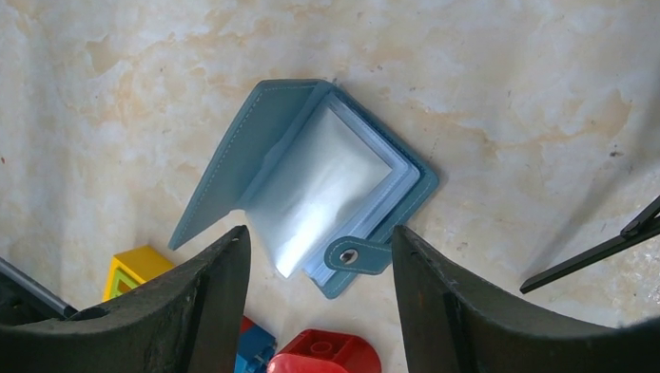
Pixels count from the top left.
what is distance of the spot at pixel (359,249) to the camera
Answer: 20.6 centimetres
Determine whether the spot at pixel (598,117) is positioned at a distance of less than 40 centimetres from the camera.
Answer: Yes
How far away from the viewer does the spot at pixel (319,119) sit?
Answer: 22.8 centimetres
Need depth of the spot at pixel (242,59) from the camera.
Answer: 26.7 centimetres
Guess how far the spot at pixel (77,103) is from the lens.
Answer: 35.1 centimetres
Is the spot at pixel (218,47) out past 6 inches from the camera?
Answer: Yes
